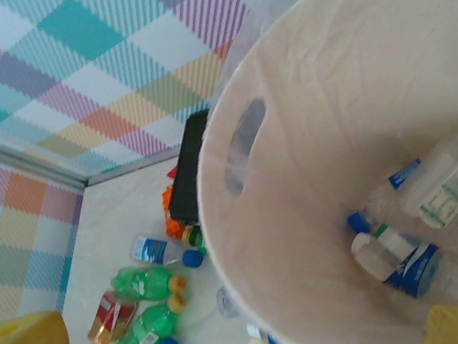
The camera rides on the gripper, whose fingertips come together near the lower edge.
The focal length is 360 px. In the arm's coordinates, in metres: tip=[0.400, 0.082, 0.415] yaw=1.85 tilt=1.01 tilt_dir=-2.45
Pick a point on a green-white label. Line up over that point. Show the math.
Green-white label: pixel (448, 200)
Spot straight below the gripper: (376, 341)
Offset right in the picture ~ 0.050 m
Offset up in the picture ~ 0.127 m
Picture right, in the arm's axes = (cos(yaw), sin(yaw)) = (cos(1.85), sin(1.85)) = (-0.276, 0.961)
Picture up, in the arm's axes = (-sin(yaw), cos(yaw)) = (-0.961, -0.276)
Move = offset right * picture right + offset up * picture up = 0.050 * (-0.276, 0.961) + 0.127 * (-0.961, -0.276) = (-0.136, 0.013) m
New position = tip + move = (0.400, 0.082) + (-0.136, 0.013) = (0.264, 0.095) m
Length of the move = sqrt((-0.136)**2 + 0.013**2) = 0.137 m
Lined up before moving (within 0.02 m)? 0.137 >= 0.02, so no
